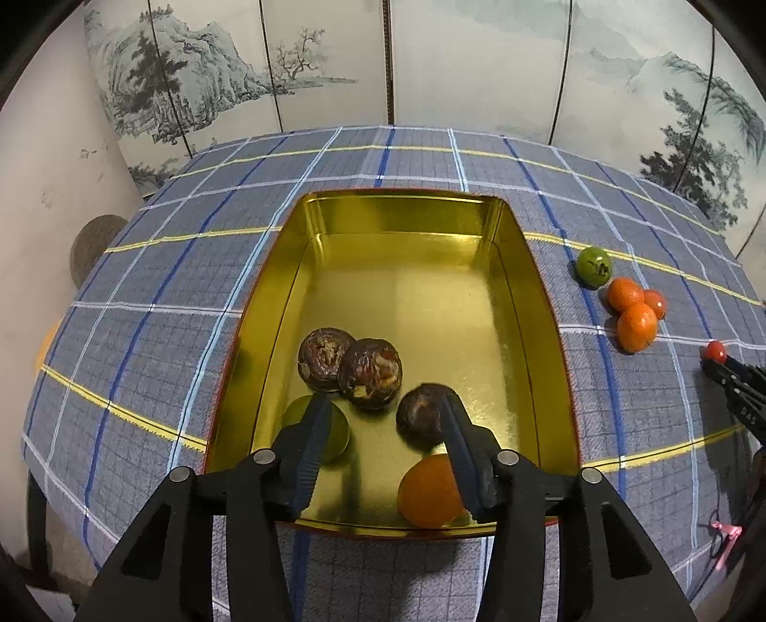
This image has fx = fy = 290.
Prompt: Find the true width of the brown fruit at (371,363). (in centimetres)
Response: 3.5 centimetres

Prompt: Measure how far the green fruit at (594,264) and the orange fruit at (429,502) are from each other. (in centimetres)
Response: 22.7 centimetres

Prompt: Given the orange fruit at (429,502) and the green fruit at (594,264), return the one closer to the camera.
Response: The orange fruit

